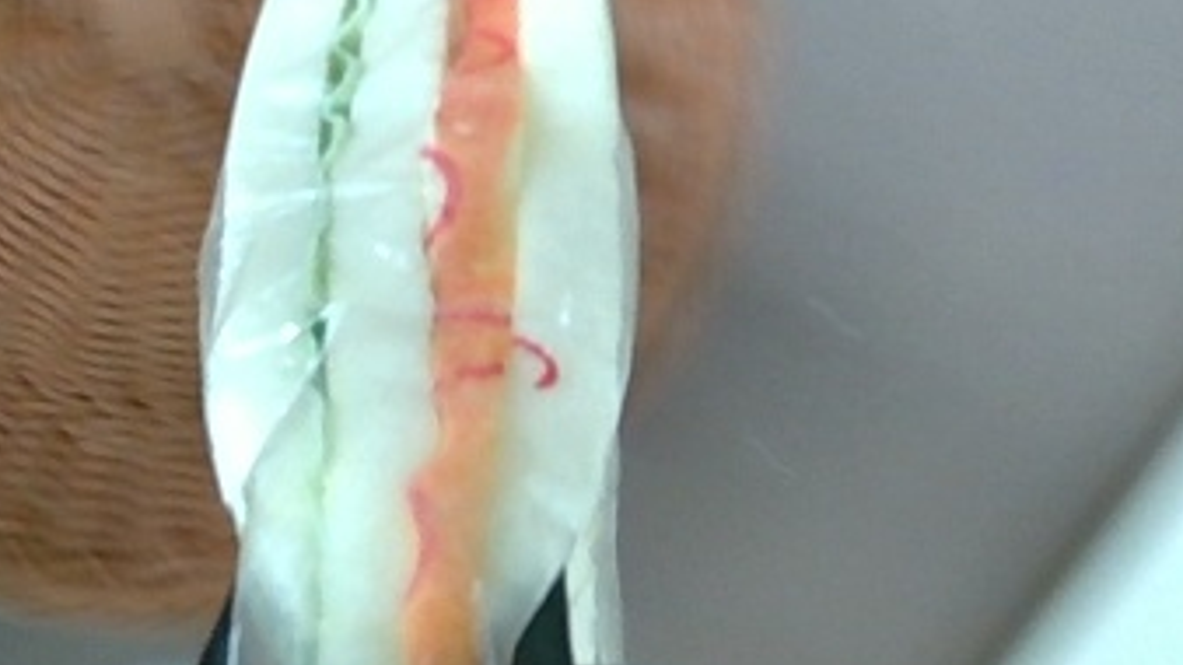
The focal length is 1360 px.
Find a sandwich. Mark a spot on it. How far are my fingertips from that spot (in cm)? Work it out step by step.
Where the fingertips would meet: pixel (413, 603), depth ≈ 16.3 cm
Sandwich: pixel (425, 330), depth ≈ 14.0 cm
Forward = object depth - fingertip depth = 14.0 - 16.3 = -2.3 cm
Right of the fingertips ≈ 0.3 cm
Down from the fingertips ≈ -3.6 cm
Total distance = √(forward² + right² + down²) = √((-2.3)² + 0.3² + (-3.6)²) = 4.3 cm
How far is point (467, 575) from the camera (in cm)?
12.9
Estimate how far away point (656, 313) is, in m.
0.313
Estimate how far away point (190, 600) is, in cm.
32.9
